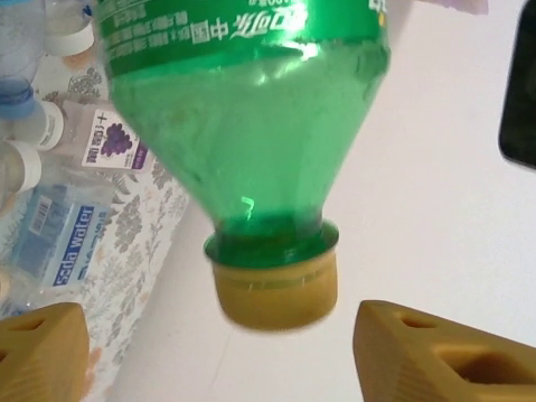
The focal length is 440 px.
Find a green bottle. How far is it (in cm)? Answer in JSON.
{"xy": [247, 87], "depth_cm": 8.0}
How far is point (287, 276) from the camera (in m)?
0.094
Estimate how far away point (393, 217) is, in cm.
61.4
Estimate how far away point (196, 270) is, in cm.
69.1
